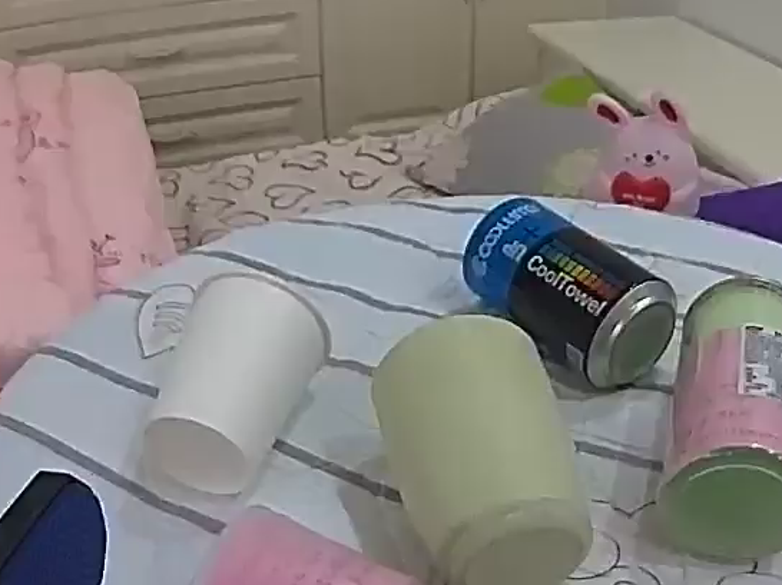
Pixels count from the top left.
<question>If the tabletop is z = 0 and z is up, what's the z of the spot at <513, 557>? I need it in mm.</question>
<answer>29 mm.</answer>
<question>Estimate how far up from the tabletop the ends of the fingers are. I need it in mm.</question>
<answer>192 mm.</answer>
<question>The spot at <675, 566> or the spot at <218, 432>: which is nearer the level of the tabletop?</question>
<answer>The spot at <675, 566>.</answer>
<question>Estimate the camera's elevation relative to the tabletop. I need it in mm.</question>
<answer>284 mm.</answer>
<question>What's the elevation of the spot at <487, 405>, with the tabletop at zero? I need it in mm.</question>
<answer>61 mm.</answer>
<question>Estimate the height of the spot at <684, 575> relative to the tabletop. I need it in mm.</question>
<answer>0 mm.</answer>
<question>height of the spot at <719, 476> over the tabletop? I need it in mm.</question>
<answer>46 mm.</answer>
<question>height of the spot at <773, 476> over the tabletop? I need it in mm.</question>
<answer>50 mm.</answer>
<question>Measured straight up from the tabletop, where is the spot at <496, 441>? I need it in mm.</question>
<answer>56 mm.</answer>
